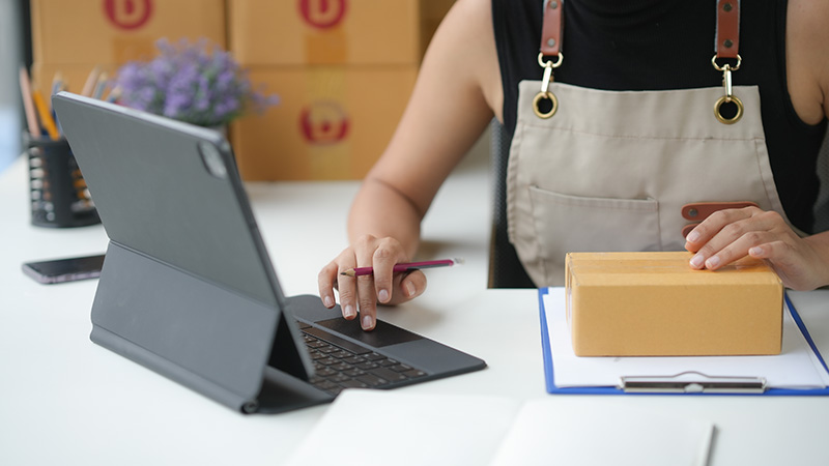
If the small cardboard box seen at (670, 306) and the metal clip on clipboard seen at (692, 384) were placed side by side, the bigger would be the small cardboard box.
Of the black smartphone seen at (64, 269) and the small cardboard box seen at (670, 306), the one sitting further away is the black smartphone.
The segment joining the small cardboard box seen at (670, 306) and the pink pencil seen at (404, 266) has a length of 0.9 feet.
